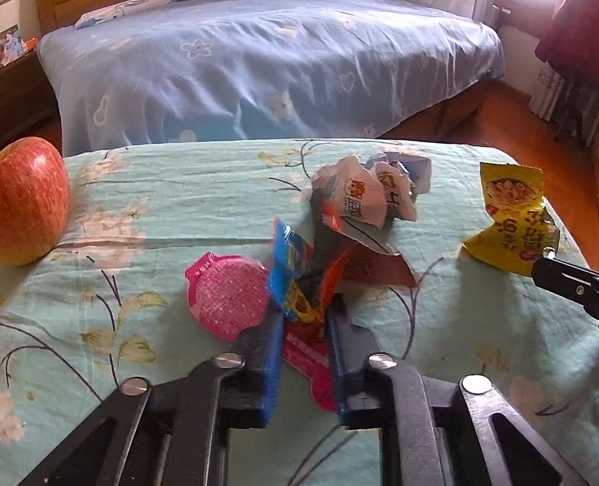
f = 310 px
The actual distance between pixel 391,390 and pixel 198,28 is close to 46.3 cm.
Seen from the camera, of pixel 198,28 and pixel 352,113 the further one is pixel 352,113.
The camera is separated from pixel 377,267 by 13.0 cm.
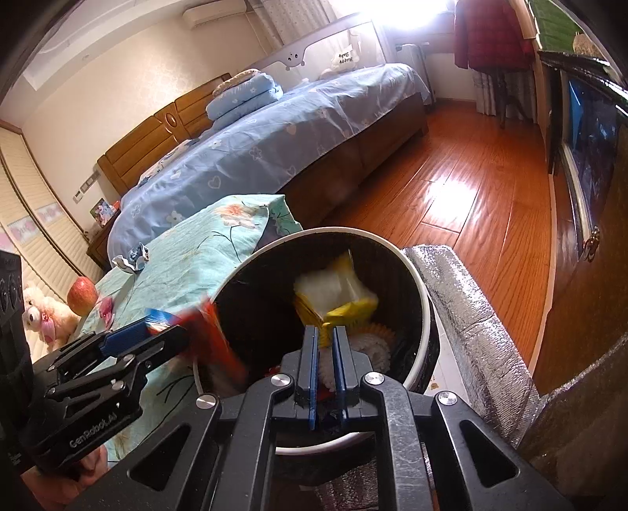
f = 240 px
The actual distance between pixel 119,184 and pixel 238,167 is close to 212.0 cm.
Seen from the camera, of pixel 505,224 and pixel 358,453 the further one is pixel 505,224.
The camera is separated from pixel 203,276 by 24.3 cm.
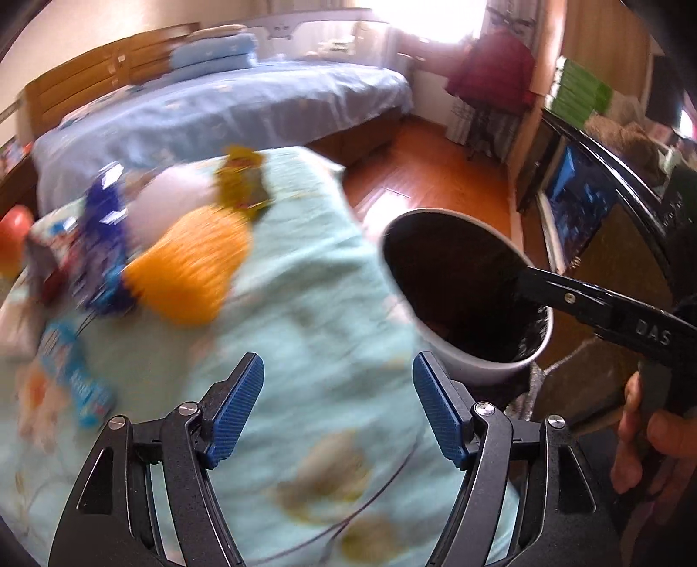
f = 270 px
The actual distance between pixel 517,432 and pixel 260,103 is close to 73.4 cm.
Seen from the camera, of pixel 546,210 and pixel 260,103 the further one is pixel 546,210.
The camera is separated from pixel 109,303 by 12.9 cm.
